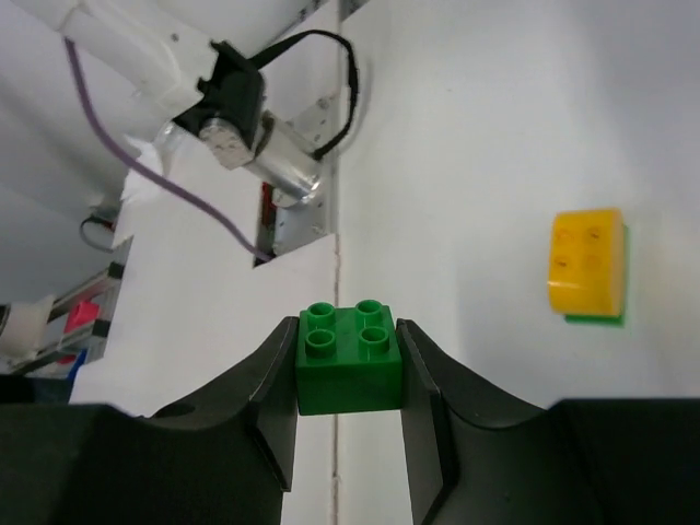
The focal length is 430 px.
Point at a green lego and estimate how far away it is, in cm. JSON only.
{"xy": [348, 356], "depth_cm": 12.6}
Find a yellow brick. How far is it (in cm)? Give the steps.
Pixel: (586, 256)
Endpoints: (586, 210), (586, 314)
Size in pixels = 314 − 210 = 104 px
Physical size ≈ 5.9 cm
Distance = focal length × physical size ÷ size in pixels = 430 × 5.9 ÷ 104 = 24.4 cm
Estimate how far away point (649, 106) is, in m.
0.286
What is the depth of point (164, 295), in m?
0.639
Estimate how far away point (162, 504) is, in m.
0.047
